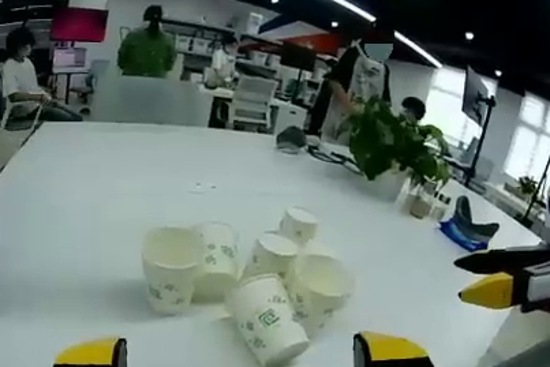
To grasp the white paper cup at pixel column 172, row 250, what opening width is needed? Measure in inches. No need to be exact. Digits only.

2

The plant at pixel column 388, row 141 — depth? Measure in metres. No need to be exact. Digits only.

0.74

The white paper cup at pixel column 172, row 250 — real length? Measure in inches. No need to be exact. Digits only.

4

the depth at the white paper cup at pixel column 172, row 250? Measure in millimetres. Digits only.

305

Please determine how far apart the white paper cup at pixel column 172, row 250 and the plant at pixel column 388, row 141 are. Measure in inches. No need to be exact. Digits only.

28

